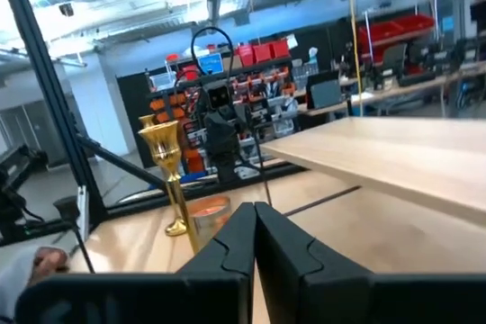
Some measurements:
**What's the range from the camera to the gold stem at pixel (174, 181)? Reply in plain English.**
22.9 cm, roughly.

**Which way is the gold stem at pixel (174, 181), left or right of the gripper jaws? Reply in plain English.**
From what I can see, left.

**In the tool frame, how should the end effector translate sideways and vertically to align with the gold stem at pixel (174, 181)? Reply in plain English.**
Shift 5.0 cm to the left and 3.8 cm down.

